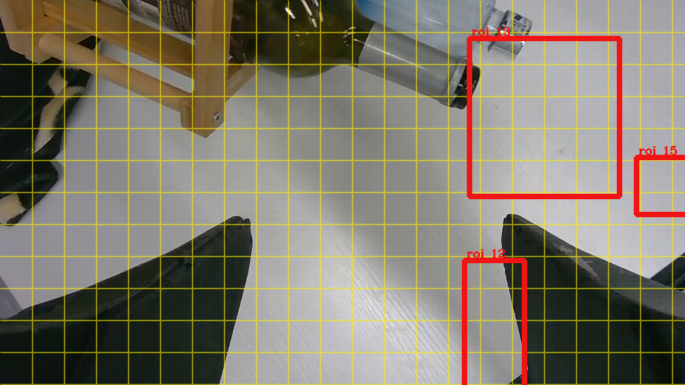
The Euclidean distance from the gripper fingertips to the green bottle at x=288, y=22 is 5.6 in.
